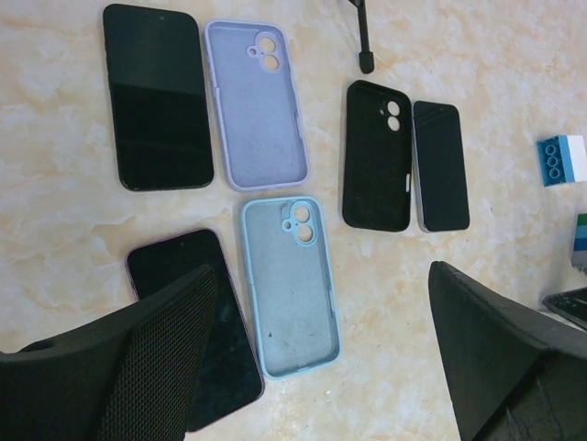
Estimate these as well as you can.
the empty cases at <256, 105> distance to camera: 35.8 centimeters.
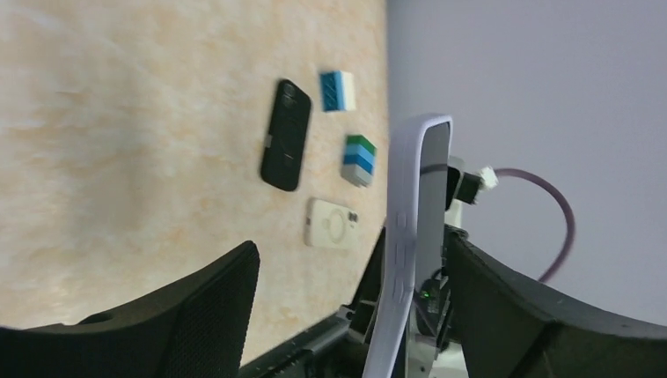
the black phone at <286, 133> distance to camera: 54.2 centimeters.
